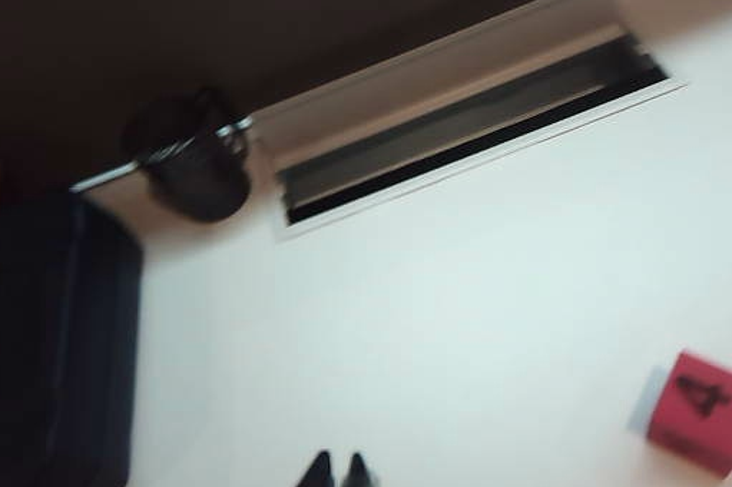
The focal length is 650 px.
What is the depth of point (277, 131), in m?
0.63
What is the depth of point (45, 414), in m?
0.44
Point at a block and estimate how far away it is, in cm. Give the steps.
Location: (706, 410)
Edge pixels: (686, 457), (725, 370)
Size in pixels = sqrt((725 - 686)^2 + (457 - 370)^2) = 95 px
Real size: about 5.9 cm
Distance = focal length * real size / size in pixels = 650 * 5.9 / 95 = 40.4 cm
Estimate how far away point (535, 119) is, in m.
0.60
